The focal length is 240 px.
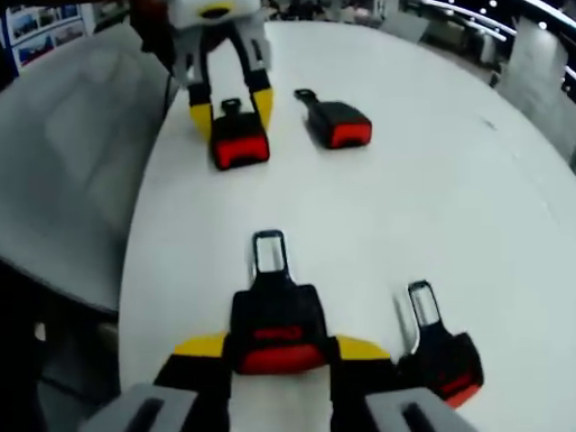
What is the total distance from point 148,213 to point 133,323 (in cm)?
9.6

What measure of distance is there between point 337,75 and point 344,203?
332 mm

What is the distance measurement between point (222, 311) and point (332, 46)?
0.774 meters

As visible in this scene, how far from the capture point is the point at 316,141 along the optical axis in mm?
240

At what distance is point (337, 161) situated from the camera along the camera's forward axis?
0.725 ft

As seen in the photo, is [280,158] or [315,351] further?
[280,158]

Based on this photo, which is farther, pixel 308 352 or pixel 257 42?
pixel 257 42

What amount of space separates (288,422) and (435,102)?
0.517 metres

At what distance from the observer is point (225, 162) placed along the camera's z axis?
0.655 ft

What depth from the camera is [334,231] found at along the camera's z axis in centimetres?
17.0

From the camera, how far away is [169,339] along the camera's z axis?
0.119 meters

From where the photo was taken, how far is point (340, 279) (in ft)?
0.484

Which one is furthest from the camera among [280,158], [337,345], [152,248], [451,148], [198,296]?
[451,148]

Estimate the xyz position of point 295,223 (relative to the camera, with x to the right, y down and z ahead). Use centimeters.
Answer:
(0.5, 0.6, 17.4)

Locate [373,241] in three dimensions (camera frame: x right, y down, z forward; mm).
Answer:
(63, 18, 166)

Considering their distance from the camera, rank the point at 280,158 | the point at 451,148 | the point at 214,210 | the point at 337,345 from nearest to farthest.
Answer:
1. the point at 337,345
2. the point at 214,210
3. the point at 280,158
4. the point at 451,148

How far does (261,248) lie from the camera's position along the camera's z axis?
161 mm

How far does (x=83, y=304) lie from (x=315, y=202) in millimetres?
197

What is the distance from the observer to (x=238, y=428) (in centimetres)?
8.9

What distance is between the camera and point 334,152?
0.754 feet

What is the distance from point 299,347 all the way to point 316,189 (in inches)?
5.11

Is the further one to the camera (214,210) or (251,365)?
(214,210)

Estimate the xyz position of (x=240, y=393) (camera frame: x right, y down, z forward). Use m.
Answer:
(-0.025, 0.097, 0.102)
